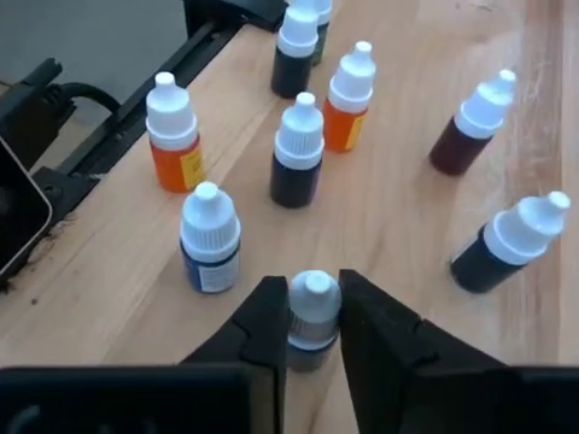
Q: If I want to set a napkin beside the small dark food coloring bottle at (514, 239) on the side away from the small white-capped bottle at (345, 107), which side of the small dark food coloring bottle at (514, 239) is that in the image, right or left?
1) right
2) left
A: 1) right
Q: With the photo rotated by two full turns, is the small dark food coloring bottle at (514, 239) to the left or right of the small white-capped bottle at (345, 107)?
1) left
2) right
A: 2) right
